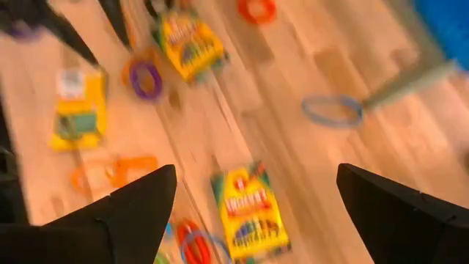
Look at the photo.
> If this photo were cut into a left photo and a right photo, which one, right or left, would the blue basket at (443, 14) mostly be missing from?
Left.
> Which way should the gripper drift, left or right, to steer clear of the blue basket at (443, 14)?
Left.
